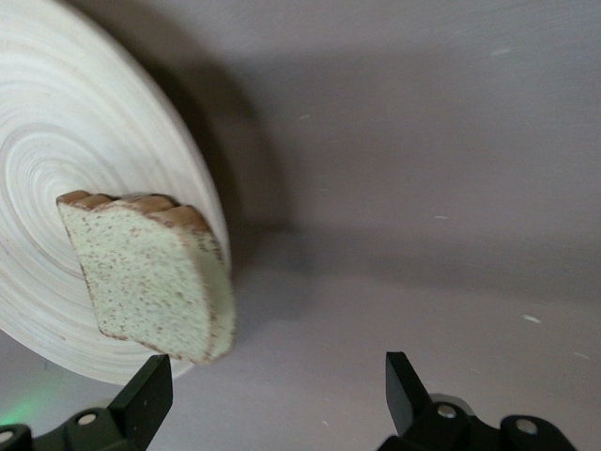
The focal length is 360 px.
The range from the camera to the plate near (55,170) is 25.5 centimetres.
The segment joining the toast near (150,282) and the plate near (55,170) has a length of 11.1 centimetres.
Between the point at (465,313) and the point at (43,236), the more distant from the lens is the point at (43,236).
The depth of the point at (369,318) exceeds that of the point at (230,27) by 5.5 centimetres.
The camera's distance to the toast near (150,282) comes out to 23.2 centimetres.
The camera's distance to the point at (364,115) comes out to 19.5 centimetres.
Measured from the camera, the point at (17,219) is 29.0 centimetres away.
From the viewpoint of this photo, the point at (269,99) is 20.7 centimetres away.
